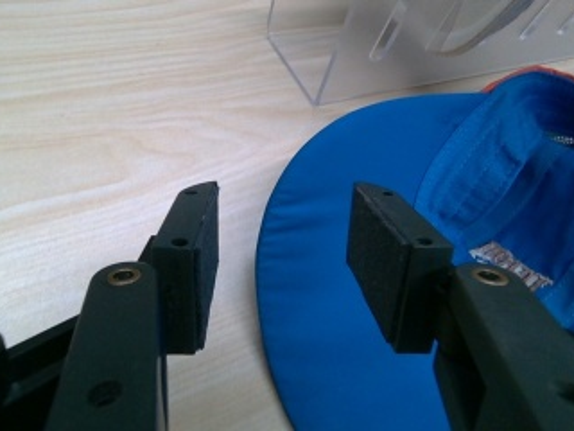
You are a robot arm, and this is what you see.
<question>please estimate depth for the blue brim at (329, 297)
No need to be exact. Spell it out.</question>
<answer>Fifteen centimetres.</answer>
